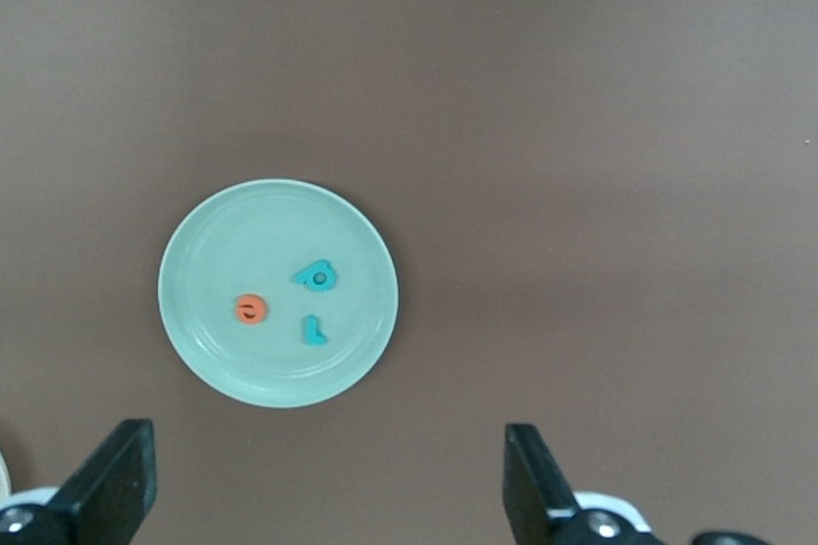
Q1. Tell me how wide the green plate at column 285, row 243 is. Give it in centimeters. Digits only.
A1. 20.0

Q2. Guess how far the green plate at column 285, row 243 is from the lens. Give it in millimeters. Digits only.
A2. 511

